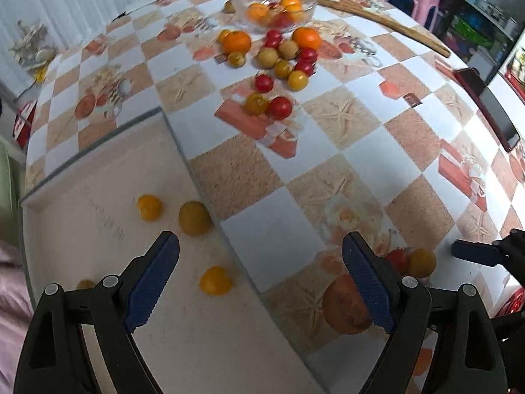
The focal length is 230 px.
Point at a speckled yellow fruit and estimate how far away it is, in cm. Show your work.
Location: (194, 219)
Opposite edges: (187, 202), (200, 235)
Size in the image = √((200 − 187)² + (235 − 202)²) = 35 px
Real size ≈ 2.7 cm
Distance = focal length × real size ÷ size in the image = 230 × 2.7 ÷ 35 = 17.7 cm
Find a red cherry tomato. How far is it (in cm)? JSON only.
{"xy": [280, 107], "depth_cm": 21.3}
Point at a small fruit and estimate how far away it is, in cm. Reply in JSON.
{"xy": [215, 282], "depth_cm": 14.7}
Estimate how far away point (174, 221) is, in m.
0.180
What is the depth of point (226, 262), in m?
0.167
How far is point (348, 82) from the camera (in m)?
0.249
